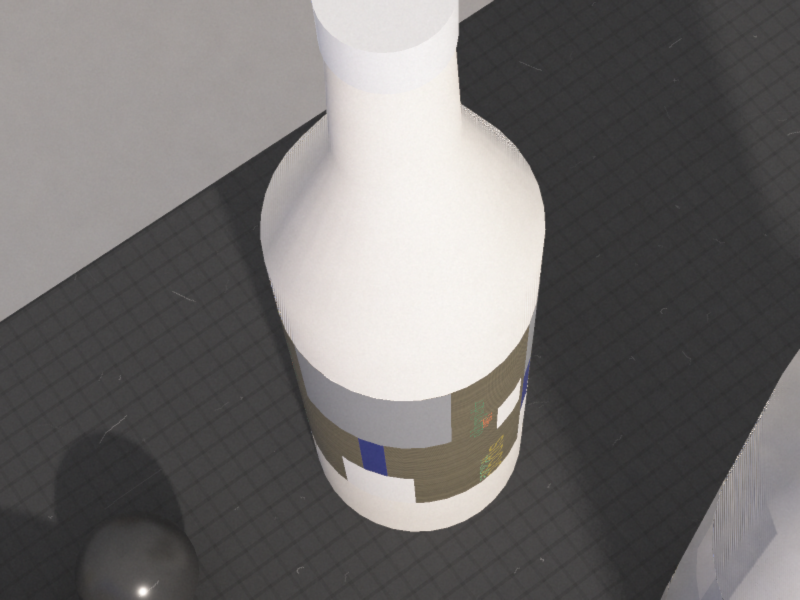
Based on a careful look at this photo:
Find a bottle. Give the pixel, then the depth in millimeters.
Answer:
(405, 270), 410 millimeters

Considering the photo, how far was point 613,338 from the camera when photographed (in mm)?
629

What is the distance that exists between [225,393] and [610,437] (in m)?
0.144

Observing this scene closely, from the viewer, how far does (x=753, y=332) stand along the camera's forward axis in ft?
2.062

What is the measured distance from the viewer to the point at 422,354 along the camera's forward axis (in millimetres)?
431

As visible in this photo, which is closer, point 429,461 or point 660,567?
point 429,461

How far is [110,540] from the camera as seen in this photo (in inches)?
22.25

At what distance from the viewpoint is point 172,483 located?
2.015 feet

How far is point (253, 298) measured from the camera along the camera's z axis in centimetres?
64.0

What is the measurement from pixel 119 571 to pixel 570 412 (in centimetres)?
17.5

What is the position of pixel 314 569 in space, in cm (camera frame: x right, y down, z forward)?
(-3.1, 9.7, 60.1)

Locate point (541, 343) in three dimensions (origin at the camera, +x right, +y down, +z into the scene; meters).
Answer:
(0.053, 0.016, 0.630)

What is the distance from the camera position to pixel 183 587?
0.569 meters

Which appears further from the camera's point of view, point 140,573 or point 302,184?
point 140,573

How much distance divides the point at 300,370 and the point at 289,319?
46mm

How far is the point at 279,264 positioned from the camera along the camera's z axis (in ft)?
1.427

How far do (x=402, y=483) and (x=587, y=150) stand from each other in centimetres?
18.0

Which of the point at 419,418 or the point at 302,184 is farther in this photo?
the point at 419,418
